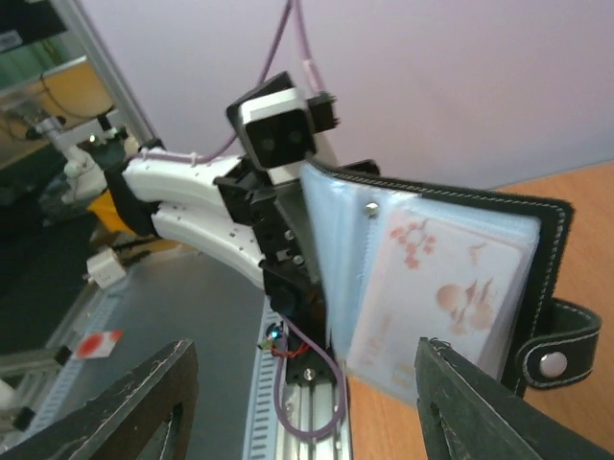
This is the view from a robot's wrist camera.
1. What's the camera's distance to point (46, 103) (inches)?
29.1 inches
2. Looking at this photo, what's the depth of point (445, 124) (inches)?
27.5 inches
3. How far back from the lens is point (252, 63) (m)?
0.634 metres
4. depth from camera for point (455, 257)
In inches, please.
6.0 inches
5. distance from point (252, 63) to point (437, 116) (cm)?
34.4 centimetres
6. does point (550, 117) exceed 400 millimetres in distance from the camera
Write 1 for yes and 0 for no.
1
